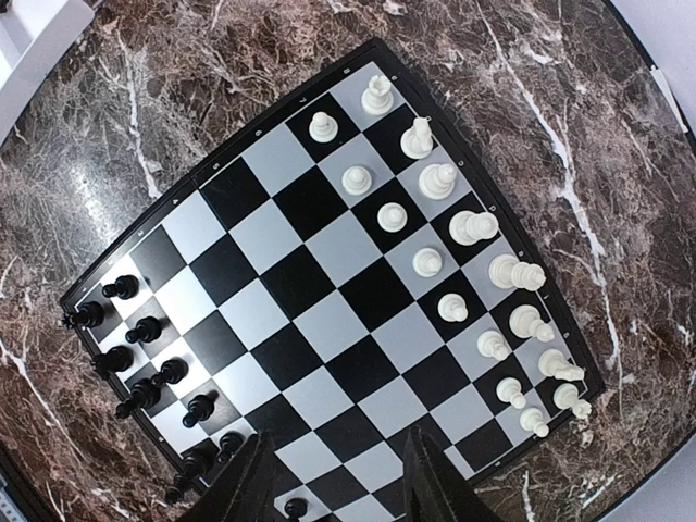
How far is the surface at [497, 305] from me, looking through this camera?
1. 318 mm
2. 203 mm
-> 2.
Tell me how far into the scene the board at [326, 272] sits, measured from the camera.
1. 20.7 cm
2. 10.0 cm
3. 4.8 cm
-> 1.
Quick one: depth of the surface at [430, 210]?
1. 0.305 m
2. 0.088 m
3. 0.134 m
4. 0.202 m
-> 4.
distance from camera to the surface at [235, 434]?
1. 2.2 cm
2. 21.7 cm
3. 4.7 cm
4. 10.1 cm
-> 2.
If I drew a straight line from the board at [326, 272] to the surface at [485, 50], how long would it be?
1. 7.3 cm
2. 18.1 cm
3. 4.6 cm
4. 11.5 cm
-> 2.
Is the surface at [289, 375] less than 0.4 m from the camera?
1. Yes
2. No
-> 1.
